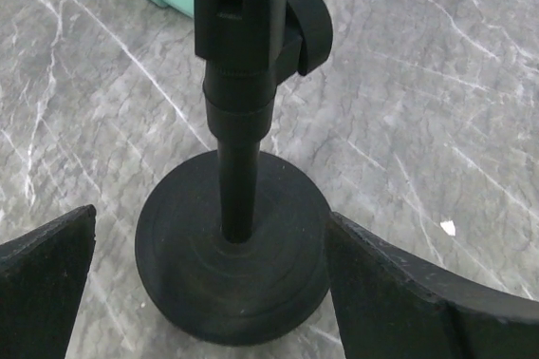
the tripod stand seen at 235,211 along-axis distance ahead of gripper ... 2.5 centimetres
sideways alignment to the black round-base stand seen at 235,292 ... Right 1.2 centimetres
the tripod stand seen at 235,211 lateral position vs fingertips ... Right 1.1 centimetres
